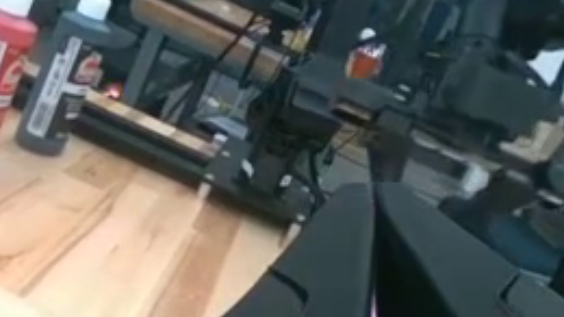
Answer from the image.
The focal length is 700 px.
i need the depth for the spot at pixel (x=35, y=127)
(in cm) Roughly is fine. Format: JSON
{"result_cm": 69}
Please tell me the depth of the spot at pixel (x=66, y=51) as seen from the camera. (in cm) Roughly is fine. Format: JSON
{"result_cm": 67}
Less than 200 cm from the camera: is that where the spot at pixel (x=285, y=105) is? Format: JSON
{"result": true}
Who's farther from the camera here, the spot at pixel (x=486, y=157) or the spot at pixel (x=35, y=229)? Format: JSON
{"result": "spot at pixel (x=35, y=229)"}
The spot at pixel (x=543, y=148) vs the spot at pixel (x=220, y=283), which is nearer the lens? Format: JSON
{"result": "spot at pixel (x=543, y=148)"}
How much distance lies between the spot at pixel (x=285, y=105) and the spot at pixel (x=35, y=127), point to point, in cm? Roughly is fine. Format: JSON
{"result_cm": 25}
